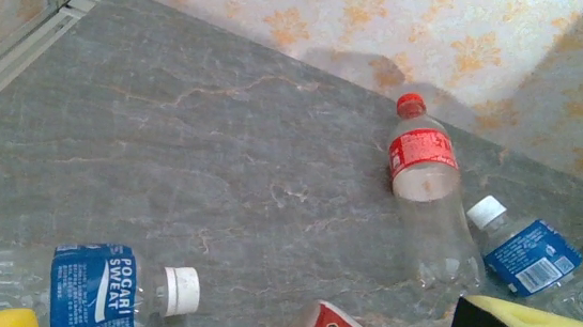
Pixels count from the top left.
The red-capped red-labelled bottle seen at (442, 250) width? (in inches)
2.4in
